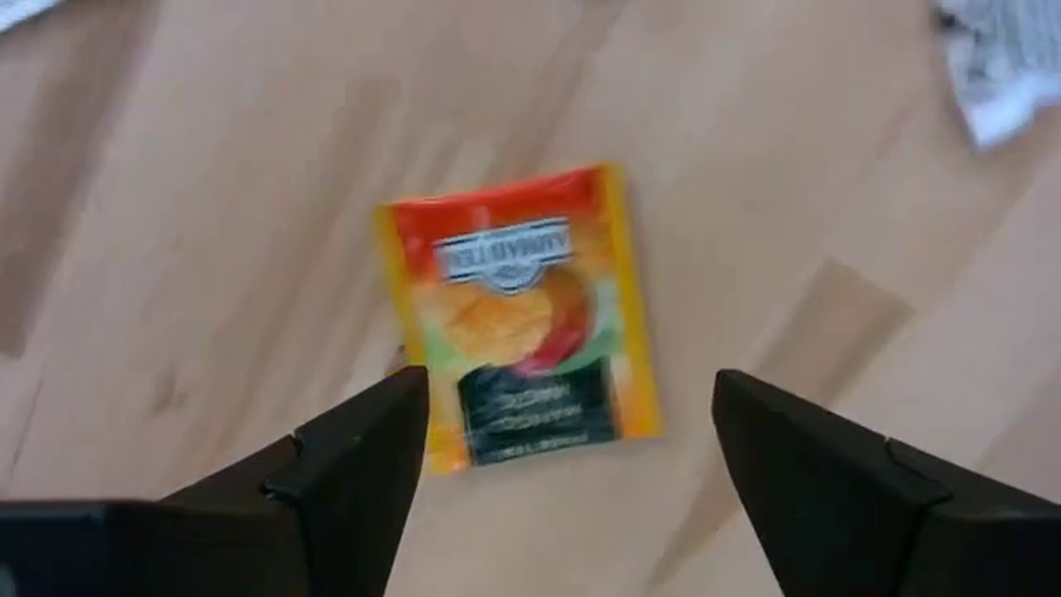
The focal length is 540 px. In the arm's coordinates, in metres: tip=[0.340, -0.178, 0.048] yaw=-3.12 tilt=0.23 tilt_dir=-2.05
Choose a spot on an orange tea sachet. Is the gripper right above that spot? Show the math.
Orange tea sachet: pixel (518, 315)
Where the gripper would land: (557, 352)
Error right in the picture ≈ -0.011 m
Error up in the picture ≈ 0.010 m
Picture right, in the arm's axes = (cos(yaw), sin(yaw)) = (cos(-3.12), sin(-3.12)) = (-1.000, -0.022)
Picture up, in the arm's axes = (-sin(yaw), cos(yaw)) = (0.022, -1.000)
Move = error right × picture right + error up × picture up = -0.011 × (-1.000, -0.022) + 0.010 × (0.022, -1.000) = (0.011, -0.010) m
Target = tip + move = (0.340, -0.178) + (0.011, -0.010) = (0.351, -0.188) m
Distance to move = √(0.011² + (-0.010)²) = 0.015 m
Lined up (within 0.02 m)? 0.015 < 0.02, so yes
